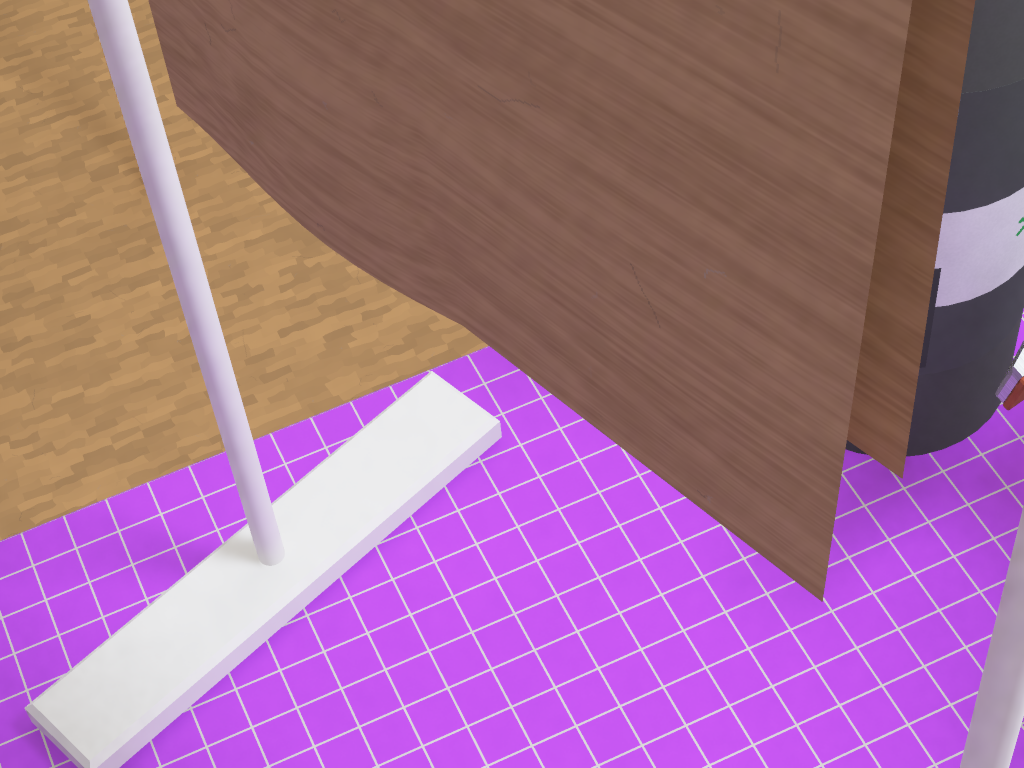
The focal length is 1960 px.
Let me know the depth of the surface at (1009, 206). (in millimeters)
roughly 514 mm
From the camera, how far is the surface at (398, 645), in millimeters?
roughly 563 mm
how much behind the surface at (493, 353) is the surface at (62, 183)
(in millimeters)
roughly 1344 mm
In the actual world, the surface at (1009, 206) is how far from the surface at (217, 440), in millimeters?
roughly 1308 mm
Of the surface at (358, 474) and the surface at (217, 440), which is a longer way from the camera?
the surface at (217, 440)
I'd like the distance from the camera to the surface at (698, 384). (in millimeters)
roughly 303 mm
